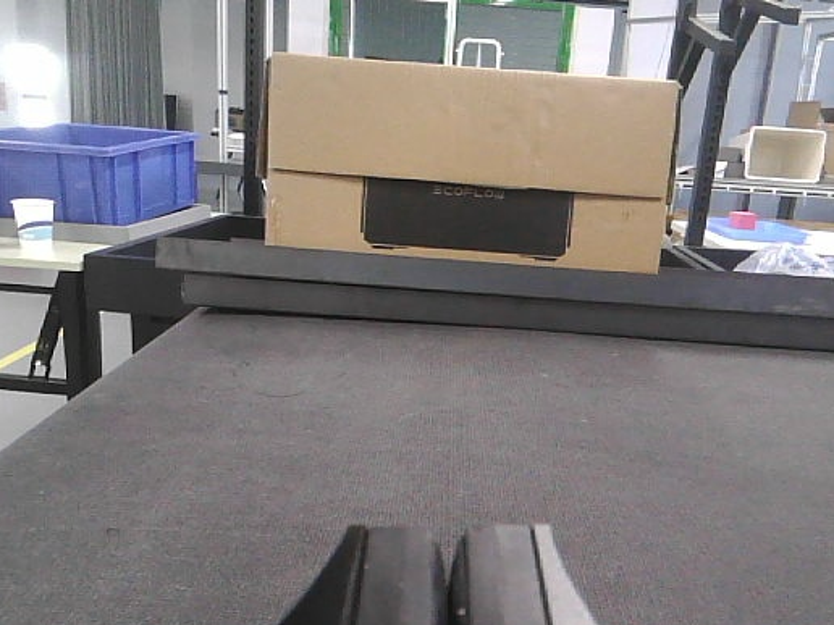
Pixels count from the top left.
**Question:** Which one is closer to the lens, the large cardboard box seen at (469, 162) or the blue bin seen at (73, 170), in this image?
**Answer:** Comparing the large cardboard box seen at (469, 162) and the blue bin seen at (73, 170), the smaller distance from the camera belongs to the large cardboard box.

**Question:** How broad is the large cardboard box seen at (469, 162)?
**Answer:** The span of the large cardboard box seen at (469, 162) from edge to edge is 21 cm.

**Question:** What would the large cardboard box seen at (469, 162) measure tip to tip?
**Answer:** The maximum extent of the large cardboard box seen at (469, 162) is roughly 45 cm.

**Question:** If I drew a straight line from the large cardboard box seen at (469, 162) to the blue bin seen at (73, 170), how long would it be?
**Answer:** A straight line from the large cardboard box seen at (469, 162) to the blue bin seen at (73, 170) would be 83 cm long.

